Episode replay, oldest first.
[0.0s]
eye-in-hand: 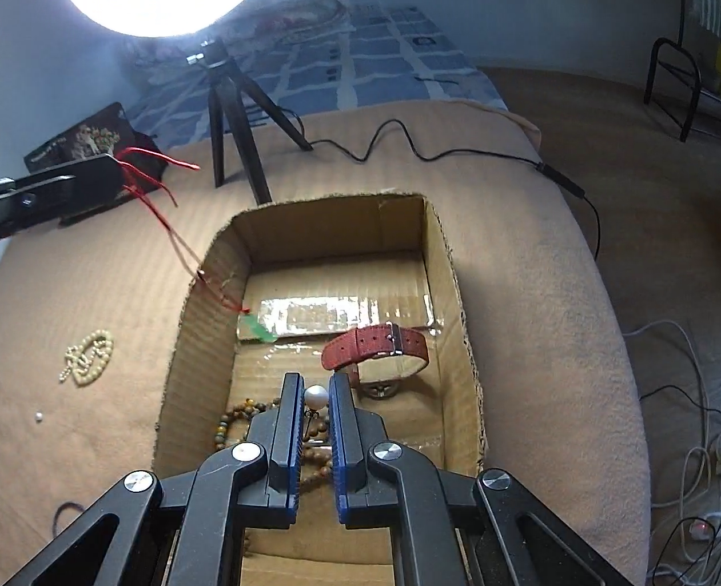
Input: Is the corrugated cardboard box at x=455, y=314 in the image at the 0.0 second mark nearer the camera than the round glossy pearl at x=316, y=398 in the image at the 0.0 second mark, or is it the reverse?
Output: round glossy pearl
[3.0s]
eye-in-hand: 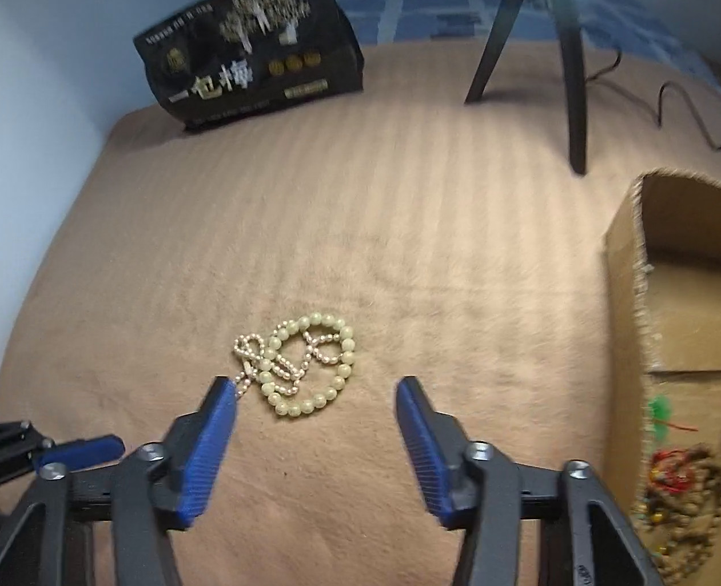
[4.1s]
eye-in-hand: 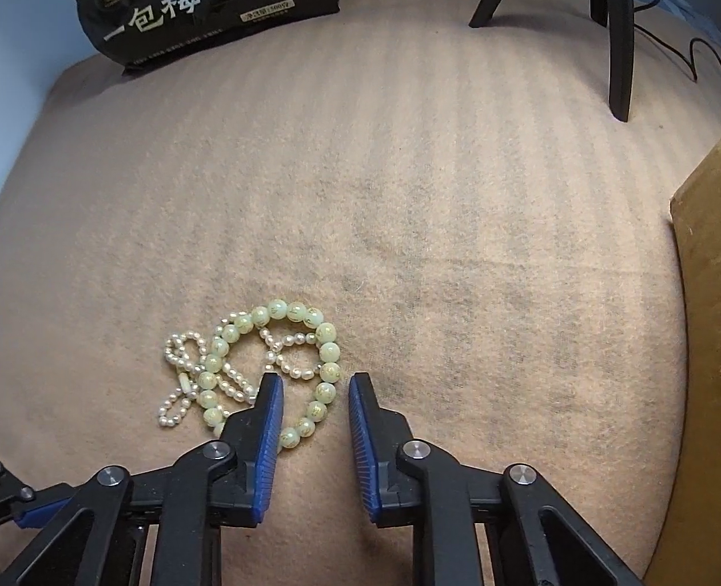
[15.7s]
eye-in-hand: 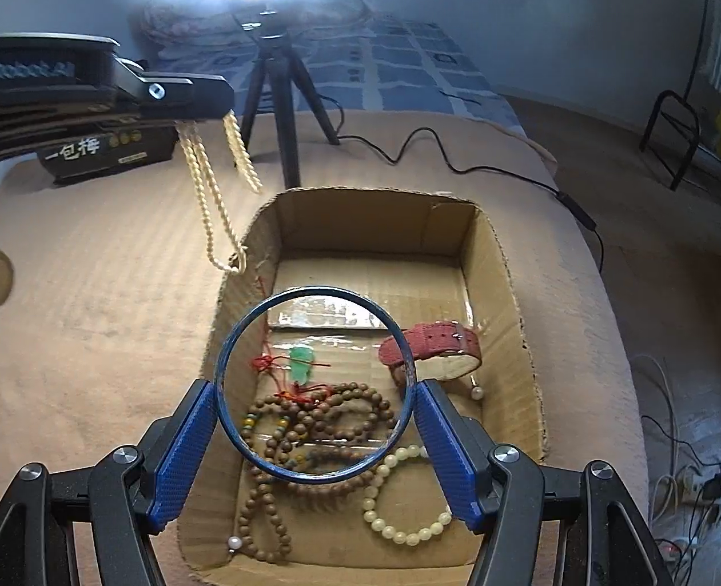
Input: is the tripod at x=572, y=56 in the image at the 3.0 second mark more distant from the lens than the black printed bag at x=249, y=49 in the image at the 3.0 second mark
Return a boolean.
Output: false
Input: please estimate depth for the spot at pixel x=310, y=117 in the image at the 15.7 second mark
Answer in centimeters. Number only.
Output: 47.1
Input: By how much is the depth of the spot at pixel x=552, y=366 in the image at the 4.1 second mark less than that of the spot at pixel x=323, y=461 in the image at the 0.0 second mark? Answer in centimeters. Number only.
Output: 9.1
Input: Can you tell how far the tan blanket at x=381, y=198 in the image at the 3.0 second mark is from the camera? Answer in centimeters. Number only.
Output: 24.7
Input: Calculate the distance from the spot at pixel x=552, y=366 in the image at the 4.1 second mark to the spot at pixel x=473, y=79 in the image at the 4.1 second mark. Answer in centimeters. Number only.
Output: 15.6
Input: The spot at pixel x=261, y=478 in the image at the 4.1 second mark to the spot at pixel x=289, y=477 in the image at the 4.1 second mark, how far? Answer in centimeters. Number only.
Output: 5.4
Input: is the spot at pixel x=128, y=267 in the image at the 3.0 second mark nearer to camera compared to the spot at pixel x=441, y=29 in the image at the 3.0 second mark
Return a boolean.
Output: true
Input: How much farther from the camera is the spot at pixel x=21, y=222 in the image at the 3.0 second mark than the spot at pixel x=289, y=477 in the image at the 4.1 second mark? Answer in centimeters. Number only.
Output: 22.0
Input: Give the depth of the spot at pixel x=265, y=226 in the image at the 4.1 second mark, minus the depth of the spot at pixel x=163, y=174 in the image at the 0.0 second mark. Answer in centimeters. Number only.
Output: -31.3
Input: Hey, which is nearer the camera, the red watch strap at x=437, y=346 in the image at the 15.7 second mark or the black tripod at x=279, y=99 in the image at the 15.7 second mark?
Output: red watch strap
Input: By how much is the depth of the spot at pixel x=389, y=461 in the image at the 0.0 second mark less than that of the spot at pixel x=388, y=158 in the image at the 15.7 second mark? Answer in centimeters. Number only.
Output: 31.8
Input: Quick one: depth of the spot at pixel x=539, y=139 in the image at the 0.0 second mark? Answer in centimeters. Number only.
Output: 43.3
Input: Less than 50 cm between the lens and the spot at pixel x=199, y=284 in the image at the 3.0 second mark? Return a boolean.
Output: true
